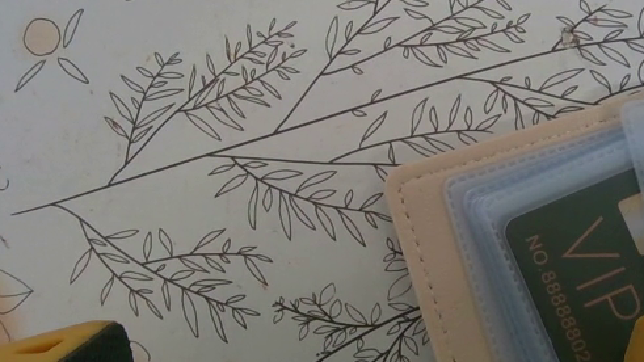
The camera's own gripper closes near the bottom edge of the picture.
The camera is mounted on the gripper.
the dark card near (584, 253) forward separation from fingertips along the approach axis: 0.4 inches.
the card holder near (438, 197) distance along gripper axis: 0.9 inches.
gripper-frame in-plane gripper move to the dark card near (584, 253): Right: 1.5 inches; up: 0.5 inches.
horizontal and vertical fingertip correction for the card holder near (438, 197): Right: 0.5 inches; up: 0.7 inches.
